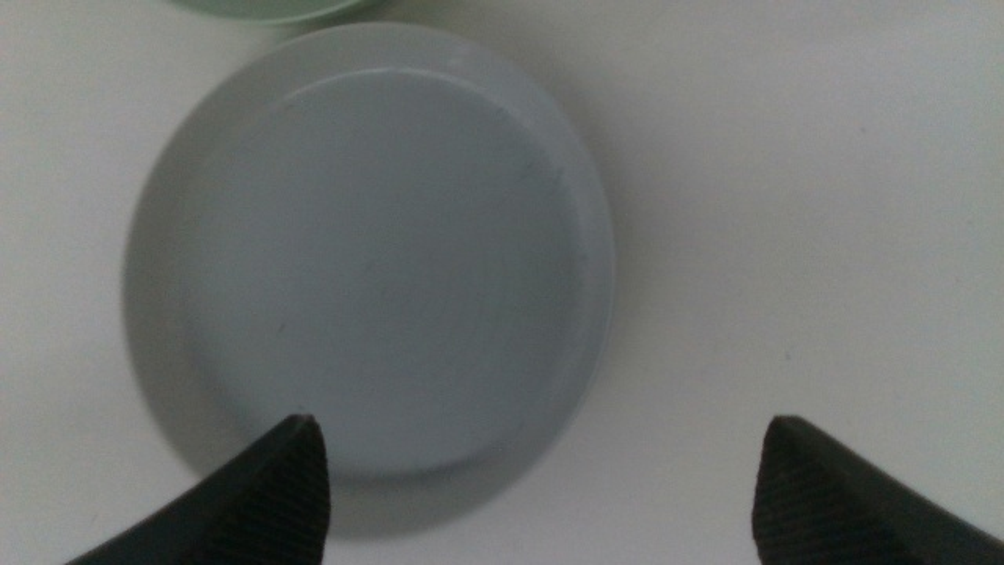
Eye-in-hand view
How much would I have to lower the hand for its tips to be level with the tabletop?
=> approximately 15.0 cm
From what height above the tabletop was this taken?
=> approximately 27.0 cm
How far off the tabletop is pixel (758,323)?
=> approximately 0.0 cm
